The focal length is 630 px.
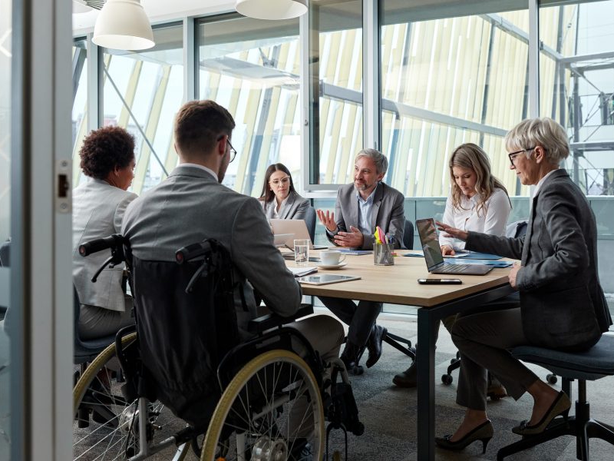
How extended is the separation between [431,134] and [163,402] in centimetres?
430

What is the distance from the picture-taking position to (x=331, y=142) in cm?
606

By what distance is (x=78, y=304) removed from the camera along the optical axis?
2357 mm

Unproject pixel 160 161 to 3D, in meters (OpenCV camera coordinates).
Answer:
(-1.64, -0.77, 7.06)

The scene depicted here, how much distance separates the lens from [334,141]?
6043 millimetres

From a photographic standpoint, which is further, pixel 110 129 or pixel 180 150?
pixel 110 129

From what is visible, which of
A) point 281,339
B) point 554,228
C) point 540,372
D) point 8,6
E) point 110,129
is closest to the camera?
point 8,6

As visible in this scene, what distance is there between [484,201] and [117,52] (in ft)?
17.1

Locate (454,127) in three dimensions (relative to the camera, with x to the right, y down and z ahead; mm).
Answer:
(1281, -895, 5429)

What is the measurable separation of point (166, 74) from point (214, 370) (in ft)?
19.3

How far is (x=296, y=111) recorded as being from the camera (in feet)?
20.7

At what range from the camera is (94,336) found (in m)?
2.52

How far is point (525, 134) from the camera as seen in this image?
251 cm

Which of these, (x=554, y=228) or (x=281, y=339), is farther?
(x=554, y=228)

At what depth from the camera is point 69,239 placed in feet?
3.36

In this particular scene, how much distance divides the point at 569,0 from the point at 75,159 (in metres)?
5.41

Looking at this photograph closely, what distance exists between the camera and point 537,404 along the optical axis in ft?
8.03

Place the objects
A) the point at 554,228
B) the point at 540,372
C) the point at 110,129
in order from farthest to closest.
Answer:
the point at 540,372
the point at 110,129
the point at 554,228

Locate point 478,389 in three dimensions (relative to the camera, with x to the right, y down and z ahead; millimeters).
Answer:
(700, 650, 2555)

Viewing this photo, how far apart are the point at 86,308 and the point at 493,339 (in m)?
1.61

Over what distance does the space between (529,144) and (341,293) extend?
980mm

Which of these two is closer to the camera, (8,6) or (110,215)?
(8,6)

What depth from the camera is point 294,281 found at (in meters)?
1.88
